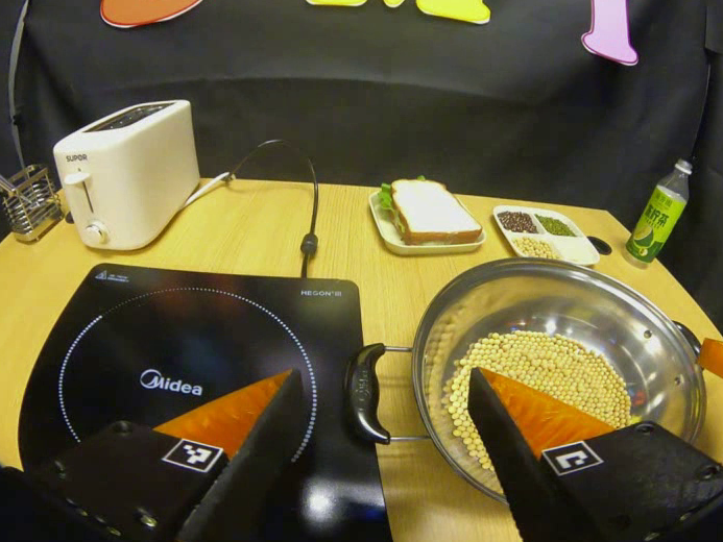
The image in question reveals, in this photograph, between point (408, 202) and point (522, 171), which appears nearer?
point (408, 202)

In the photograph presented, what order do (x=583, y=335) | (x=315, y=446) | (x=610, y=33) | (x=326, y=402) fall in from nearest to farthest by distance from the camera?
(x=315, y=446)
(x=326, y=402)
(x=583, y=335)
(x=610, y=33)

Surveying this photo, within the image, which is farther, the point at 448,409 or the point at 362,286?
the point at 362,286

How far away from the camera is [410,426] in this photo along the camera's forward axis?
226mm

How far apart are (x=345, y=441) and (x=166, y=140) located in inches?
17.42

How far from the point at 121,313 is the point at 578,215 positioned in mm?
715

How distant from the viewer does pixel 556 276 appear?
0.923ft

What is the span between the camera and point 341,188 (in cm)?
55.7

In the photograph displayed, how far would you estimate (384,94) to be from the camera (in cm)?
53.6

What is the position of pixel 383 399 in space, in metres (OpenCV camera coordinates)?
(0.015, 0.117, 0.247)

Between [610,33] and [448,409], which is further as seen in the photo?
[610,33]

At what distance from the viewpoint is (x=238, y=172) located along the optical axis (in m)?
0.62

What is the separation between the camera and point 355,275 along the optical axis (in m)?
0.37

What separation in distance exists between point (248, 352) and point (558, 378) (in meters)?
0.26

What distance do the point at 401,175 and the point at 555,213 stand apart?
32.4cm

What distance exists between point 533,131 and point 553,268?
47.3 cm

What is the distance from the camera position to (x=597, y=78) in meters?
0.46

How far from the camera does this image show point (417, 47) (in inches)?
18.76

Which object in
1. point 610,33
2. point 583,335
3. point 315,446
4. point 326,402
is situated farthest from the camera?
point 610,33

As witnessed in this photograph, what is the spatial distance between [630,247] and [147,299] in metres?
0.65

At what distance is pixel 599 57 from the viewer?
42.3 centimetres

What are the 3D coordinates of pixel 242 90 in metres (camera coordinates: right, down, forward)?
(-0.236, -0.375, 0.512)

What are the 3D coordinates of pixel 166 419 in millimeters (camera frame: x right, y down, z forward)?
(-128, 112, 169)
